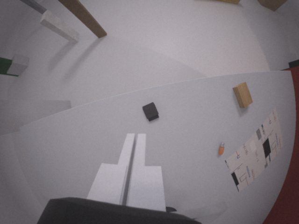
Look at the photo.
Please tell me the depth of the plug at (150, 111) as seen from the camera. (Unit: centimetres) I'd say 29.8 cm.
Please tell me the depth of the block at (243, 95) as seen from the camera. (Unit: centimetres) I'd say 25.2 cm.
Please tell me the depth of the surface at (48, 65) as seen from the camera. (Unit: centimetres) I'd say 126.0 cm.
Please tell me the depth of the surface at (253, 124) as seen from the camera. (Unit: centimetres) I'd say 27.4 cm.
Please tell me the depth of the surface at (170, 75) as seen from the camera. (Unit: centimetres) I'd say 108.7 cm.
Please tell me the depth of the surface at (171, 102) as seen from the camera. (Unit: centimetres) I'd say 30.0 cm.
